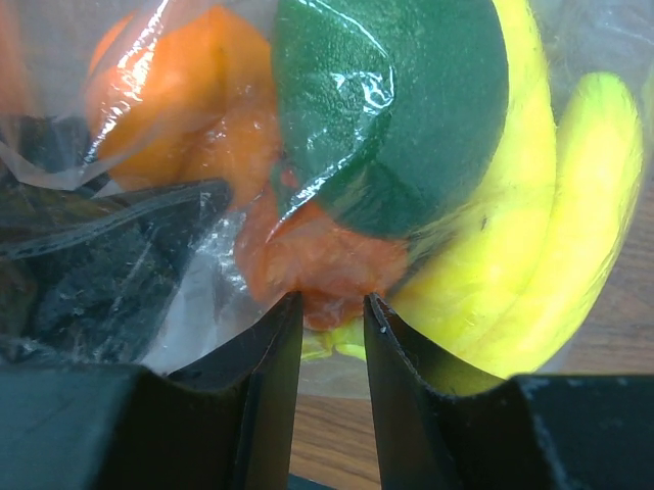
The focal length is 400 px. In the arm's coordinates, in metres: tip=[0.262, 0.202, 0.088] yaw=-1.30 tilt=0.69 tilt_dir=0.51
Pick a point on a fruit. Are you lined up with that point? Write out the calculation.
Fruit: at (460, 293)
Going straight down, the gripper lands at: (333, 297)
Error right in the image ≈ 0.048 m
Error up in the image ≈ 0.000 m
Image right, in the arm's axes = (cos(yaw), sin(yaw)) = (cos(-1.30), sin(-1.30)) = (0.267, -0.964)
Image up, in the arm's axes = (-sin(yaw), cos(yaw)) = (0.964, 0.267)
Move = error right × image right + error up × image up = 0.048 × (0.267, -0.964) + 0.000 × (0.964, 0.267) = (0.013, -0.046) m
New position = tip + move = (0.262, 0.202) + (0.013, -0.046) = (0.275, 0.156) m
Distance to move = √(0.013² + (-0.046)²) = 0.048 m
Lined up (within 0.02 m)? 0.048 ≥ 0.02, so no
